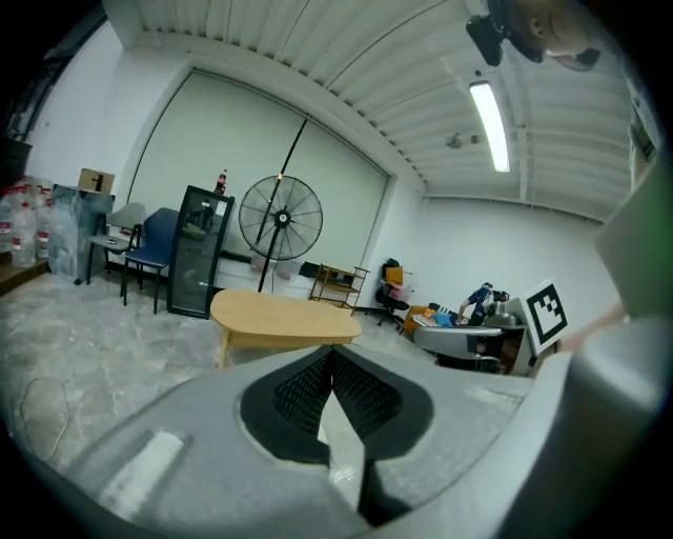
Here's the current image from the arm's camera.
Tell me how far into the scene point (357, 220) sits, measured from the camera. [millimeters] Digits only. 2618
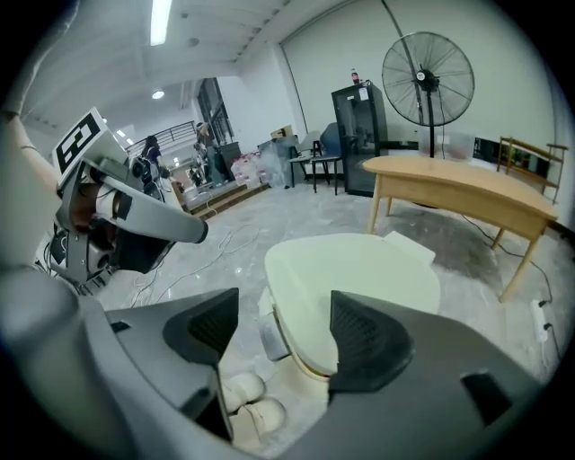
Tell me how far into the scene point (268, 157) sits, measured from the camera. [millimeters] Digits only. 2151
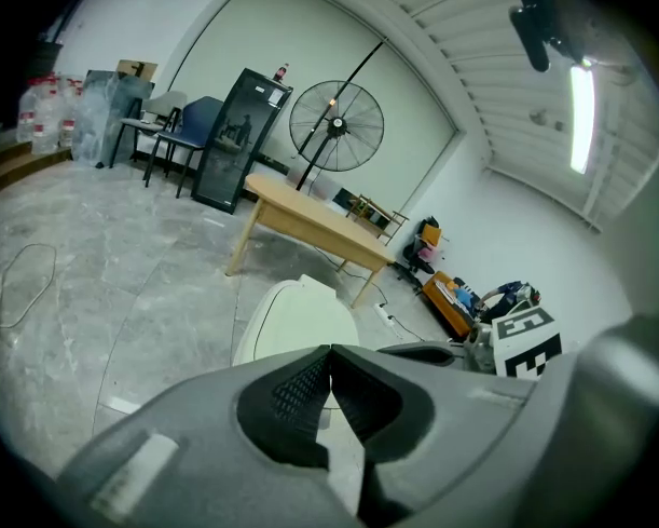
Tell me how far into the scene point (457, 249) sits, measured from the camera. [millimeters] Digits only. 2466
